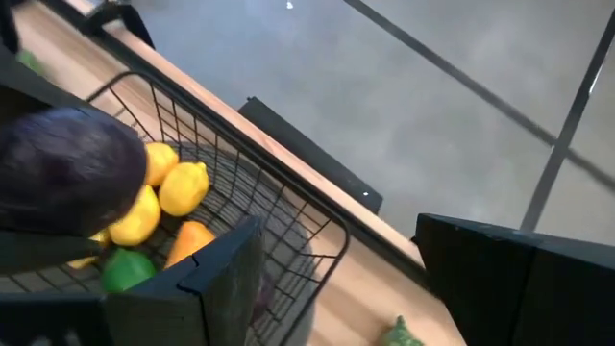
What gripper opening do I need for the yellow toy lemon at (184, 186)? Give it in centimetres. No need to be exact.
5 centimetres

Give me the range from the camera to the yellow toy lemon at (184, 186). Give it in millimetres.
361 millimetres

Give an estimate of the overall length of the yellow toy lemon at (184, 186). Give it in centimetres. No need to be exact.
7 centimetres

